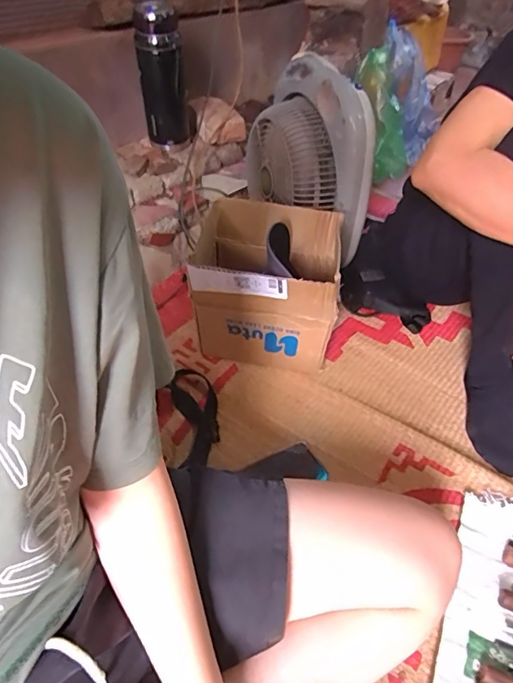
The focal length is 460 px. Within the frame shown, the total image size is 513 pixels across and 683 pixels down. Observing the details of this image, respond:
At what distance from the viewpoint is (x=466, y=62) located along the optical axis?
2200mm

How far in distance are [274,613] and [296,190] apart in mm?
693

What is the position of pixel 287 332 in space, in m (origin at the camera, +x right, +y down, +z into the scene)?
(0.052, -0.014, 0.769)

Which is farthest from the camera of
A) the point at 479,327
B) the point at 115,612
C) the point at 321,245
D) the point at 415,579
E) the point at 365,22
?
the point at 365,22

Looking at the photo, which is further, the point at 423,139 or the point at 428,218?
the point at 423,139

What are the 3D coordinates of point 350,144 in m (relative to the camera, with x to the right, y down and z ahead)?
(0.160, -0.335, 0.790)

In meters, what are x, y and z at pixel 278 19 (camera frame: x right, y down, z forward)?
(0.063, -0.914, 1.315)

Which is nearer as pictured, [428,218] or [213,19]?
[428,218]

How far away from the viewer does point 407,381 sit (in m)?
0.843

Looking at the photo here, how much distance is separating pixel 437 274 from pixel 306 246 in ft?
0.756

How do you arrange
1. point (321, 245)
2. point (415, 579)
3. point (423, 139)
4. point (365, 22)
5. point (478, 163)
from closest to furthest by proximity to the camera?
point (415, 579) → point (478, 163) → point (321, 245) → point (365, 22) → point (423, 139)

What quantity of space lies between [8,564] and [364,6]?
1.461m

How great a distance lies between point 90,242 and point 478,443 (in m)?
0.693

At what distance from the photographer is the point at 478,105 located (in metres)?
0.599

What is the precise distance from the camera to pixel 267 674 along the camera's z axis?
42.4 cm

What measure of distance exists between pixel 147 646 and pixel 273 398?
1.509 ft

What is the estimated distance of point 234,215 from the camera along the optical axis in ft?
2.670

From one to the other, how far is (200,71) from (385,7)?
1.895 feet

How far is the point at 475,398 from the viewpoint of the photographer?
0.791m

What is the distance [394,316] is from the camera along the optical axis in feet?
3.139

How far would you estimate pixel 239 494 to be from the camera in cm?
47.7

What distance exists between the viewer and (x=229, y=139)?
3.694ft
